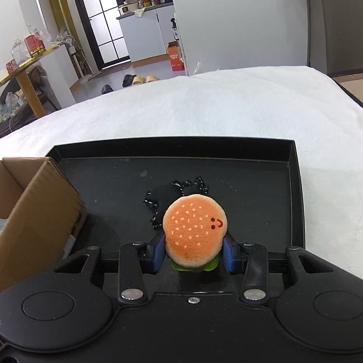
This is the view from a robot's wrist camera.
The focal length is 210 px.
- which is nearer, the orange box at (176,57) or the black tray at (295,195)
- the black tray
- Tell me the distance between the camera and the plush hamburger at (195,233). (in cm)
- around 11.1 cm
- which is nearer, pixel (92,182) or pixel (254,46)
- pixel (92,182)
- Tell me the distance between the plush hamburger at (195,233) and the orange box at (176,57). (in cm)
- around 194.1 cm
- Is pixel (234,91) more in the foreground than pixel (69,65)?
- yes
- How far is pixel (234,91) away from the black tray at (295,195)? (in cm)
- around 27.2 cm
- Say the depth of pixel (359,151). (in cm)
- around 19.4 cm
